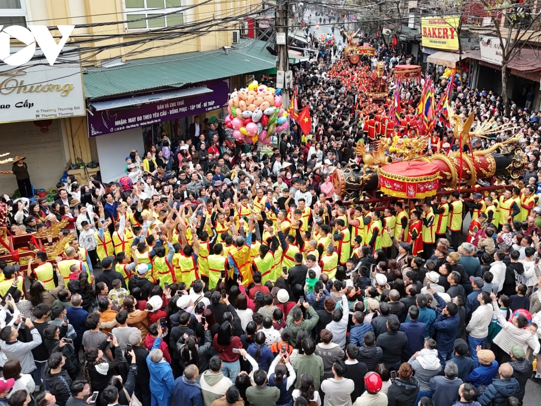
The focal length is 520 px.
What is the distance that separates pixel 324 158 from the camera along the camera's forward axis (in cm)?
1363

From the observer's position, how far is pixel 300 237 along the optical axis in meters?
8.90

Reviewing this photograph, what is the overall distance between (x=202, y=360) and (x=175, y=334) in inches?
16.8

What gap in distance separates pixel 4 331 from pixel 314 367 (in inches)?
127

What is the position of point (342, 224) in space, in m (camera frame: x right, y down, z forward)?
(1.18, 0.34, 8.42)

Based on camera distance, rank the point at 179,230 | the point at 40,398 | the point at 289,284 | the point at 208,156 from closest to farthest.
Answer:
the point at 40,398, the point at 289,284, the point at 179,230, the point at 208,156

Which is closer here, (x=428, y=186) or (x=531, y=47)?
(x=428, y=186)

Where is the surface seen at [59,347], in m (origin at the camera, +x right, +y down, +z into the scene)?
(-2.23, 1.53, 5.60)

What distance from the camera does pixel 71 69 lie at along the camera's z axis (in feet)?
38.3

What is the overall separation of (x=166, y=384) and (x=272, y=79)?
19458mm

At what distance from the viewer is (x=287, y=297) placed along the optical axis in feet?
20.4

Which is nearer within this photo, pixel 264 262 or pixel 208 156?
pixel 264 262

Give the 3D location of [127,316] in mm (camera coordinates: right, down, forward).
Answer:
(-1547, 1222, 5697)

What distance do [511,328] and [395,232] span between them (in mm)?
3922

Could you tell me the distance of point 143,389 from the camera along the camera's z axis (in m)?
5.82

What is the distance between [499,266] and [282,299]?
312 centimetres

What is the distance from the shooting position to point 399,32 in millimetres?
36936

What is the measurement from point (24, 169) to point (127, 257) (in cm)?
582

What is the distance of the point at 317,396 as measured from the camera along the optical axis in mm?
5122

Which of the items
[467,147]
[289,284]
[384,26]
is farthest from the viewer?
[384,26]

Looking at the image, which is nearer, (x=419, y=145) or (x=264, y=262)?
(x=264, y=262)

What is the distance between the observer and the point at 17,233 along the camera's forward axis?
8.48 m

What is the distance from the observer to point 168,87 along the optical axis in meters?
14.2
